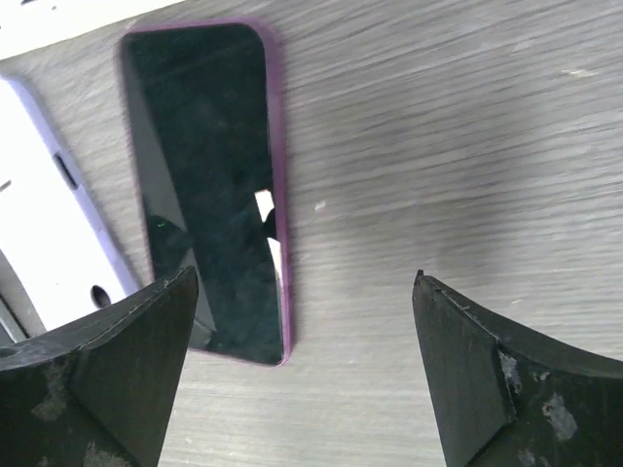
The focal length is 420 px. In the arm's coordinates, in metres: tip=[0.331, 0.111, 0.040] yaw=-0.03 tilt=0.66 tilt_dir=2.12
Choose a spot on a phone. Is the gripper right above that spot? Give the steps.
Phone: pixel (207, 185)
Where the gripper would land: (332, 253)
Error right in the picture ≈ -0.054 m
Error up in the picture ≈ 0.025 m
Picture right, in the arm's axes = (cos(yaw), sin(yaw)) = (cos(-0.03), sin(-0.03)) = (1.000, -0.030)
Picture up, in the arm's axes = (-sin(yaw), cos(yaw)) = (0.030, 1.000)
Move = error right * picture right + error up * picture up = -0.054 * (1.000, -0.030) + 0.025 * (0.030, 1.000) = (-0.053, 0.027) m
Target = tip + move = (0.331, 0.111) + (-0.053, 0.027) = (0.278, 0.138) m
Length of the move = sqrt((-0.053)^2 + 0.027^2) = 0.059 m
Lined up (within 0.02 m)? 0.059 >= 0.02, so no
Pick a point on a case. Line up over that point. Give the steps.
Case: pixel (32, 204)
Where the gripper would land: (332, 253)
Error right in the picture ≈ -0.160 m
Error up in the picture ≈ 0.007 m
Picture right, in the arm's axes = (cos(yaw), sin(yaw)) = (cos(-0.03), sin(-0.03)) = (1.000, -0.030)
Picture up, in the arm's axes = (-sin(yaw), cos(yaw)) = (0.030, 1.000)
Move = error right * picture right + error up * picture up = -0.160 * (1.000, -0.030) + 0.007 * (0.030, 1.000) = (-0.160, 0.012) m
Target = tip + move = (0.331, 0.111) + (-0.160, 0.012) = (0.171, 0.123) m
Length of the move = sqrt((-0.160)^2 + 0.012^2) = 0.160 m
Lined up before the move (within 0.02 m)? 0.160 >= 0.02, so no
